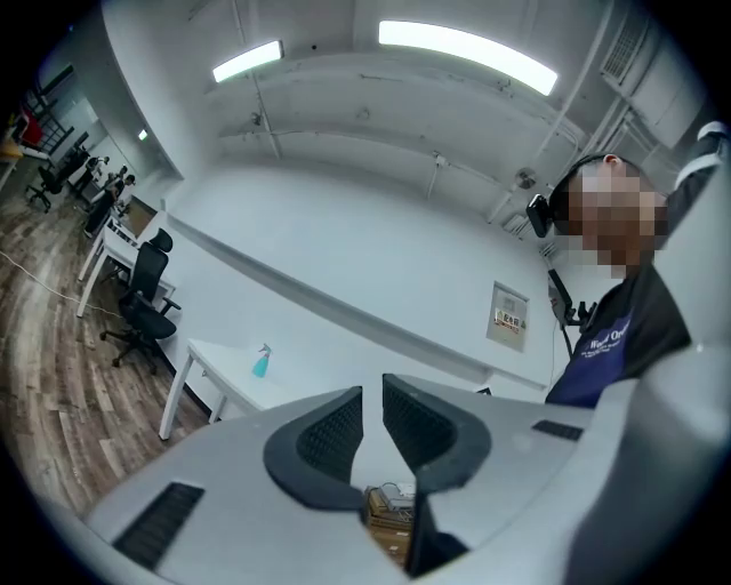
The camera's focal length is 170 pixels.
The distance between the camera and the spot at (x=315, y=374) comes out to 1.21 metres.
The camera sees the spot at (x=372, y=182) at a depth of 1.84 metres.
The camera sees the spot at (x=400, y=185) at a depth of 1.84 metres.
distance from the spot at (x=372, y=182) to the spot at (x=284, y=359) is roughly 2.06 metres
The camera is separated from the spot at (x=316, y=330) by 1.35 metres.
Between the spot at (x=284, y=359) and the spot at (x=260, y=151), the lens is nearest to the spot at (x=284, y=359).
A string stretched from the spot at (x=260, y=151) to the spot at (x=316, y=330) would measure 3.02 metres.
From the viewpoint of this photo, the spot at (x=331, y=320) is 1.39 metres away.
